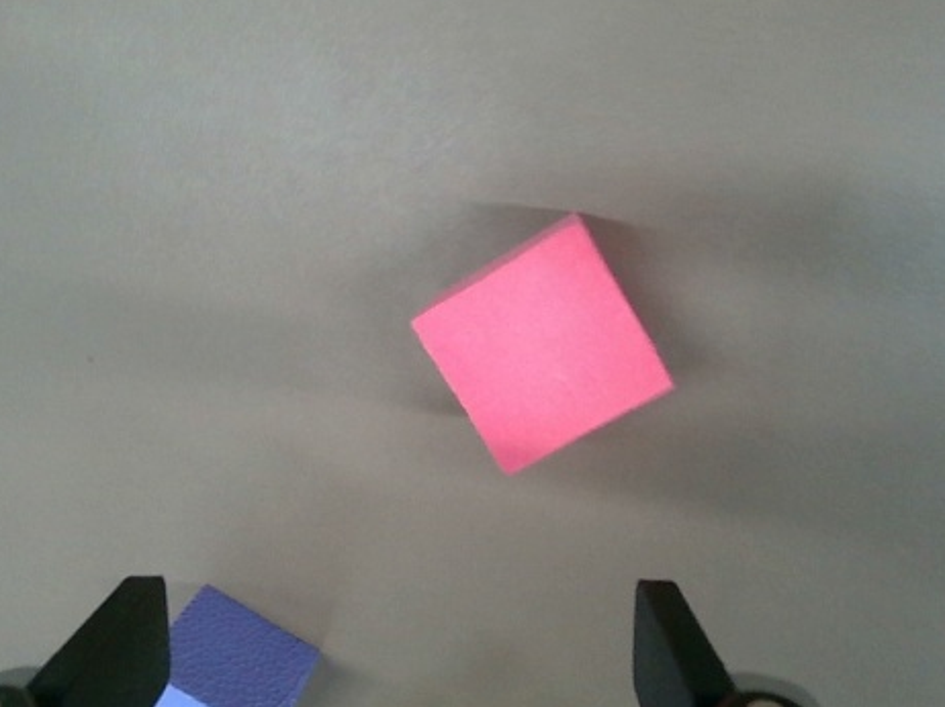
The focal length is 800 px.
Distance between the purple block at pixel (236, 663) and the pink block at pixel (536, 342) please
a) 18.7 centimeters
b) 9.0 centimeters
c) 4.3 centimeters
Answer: a
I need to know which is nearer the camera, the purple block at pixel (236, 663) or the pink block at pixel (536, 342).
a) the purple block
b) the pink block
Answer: b
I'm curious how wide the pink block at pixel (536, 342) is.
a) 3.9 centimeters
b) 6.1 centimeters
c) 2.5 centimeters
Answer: b
